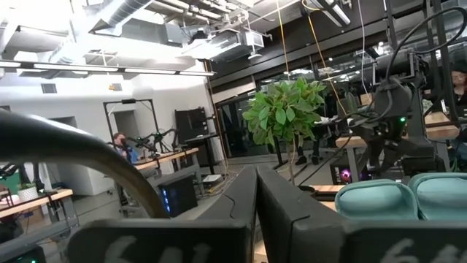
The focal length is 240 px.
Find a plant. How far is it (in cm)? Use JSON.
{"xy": [281, 116], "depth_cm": 57.2}
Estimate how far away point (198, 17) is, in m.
4.242
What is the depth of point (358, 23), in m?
4.199
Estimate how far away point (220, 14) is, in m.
4.407
